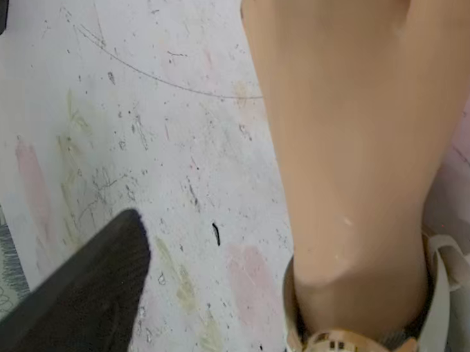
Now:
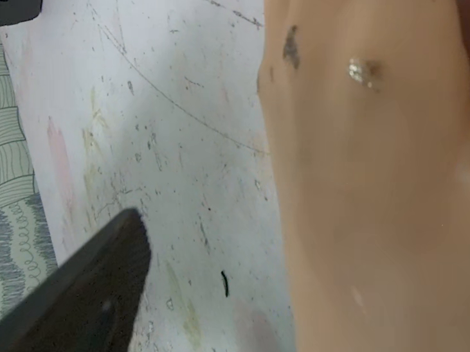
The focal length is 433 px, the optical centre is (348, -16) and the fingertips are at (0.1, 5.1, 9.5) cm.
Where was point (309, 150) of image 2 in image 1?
[287, 35]
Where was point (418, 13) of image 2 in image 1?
out of view
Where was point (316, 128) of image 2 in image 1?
[290, 13]
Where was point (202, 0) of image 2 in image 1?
out of view
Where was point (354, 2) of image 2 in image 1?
out of view
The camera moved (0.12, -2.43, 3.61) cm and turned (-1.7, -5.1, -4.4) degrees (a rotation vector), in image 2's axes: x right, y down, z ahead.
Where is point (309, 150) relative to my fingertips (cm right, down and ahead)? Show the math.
Match in image 1: (287, 35)
Lens distortion: small
With the camera's turn undone = (287, 35) rotated by (1.7, 5.1, 4.4) degrees = (323, 18)
Disparity in y = 18 - 150 = -132 px
Pixels from centre = 18 - (-16) = 34 px
Depth = (focal length * move down - pixels from centre * move ahead) / disparity = (433 * (-2.43) - 34 * 3.61) / (-132) = (-1052.19 - 122.74) / (-132) = -1174.93 / (-132) = 8.9 cm
Right of the camera: about -0.8 cm
Down from the camera: about 3.2 cm
From the fingertips = (right, down, depth) - fingertips = (-0.8, 3.2, 8.9) - (0.1, 5.1, 9.5) = (-0.9, -1.9, -0.6) cm
If I closed now, would that point be between the fingertips? no
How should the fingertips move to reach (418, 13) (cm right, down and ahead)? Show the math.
Match in image 1: out of view, so can't triangulate
Depth: about 8.3 cm
Right of the camera = (x - centre x) * depth / focal length = (418 - 348) * 8.3 / 433 = 1.3 cm
Down from the camera = (y - centre y) * depth / focal length = (13 - (-16)) * 8.3 / 433 = 0.6 cm
From the fingertips = (right, down, depth) - fingertips = (1.3, 0.6, 8.3) - (0.1, 5.1, 9.5) = (1.2, -4.5, -1.2) cm
If I closed now, would that point be between the fingertips? no
